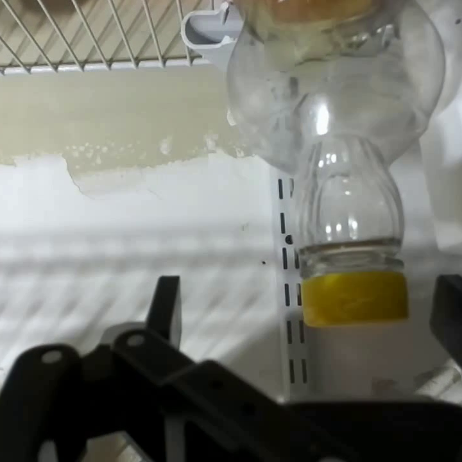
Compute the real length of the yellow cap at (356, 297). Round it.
At its longest, the yellow cap at (356, 297) measures roughly 3 cm.
